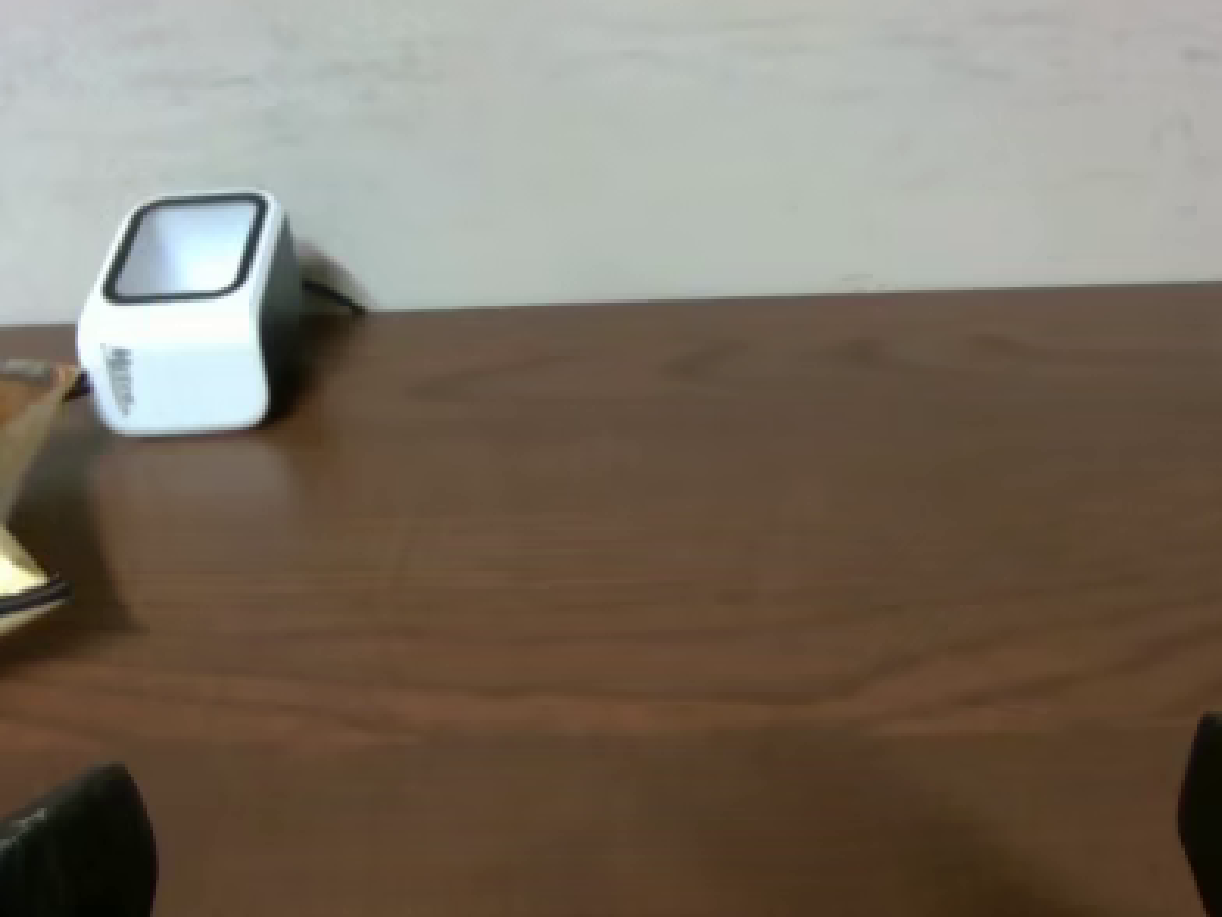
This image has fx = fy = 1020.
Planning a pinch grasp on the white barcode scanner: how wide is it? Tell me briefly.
The white barcode scanner measures 10.3 cm across.
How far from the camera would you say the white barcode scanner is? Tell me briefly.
Relative to the camera, the white barcode scanner sits at a depth of 47.0 cm.
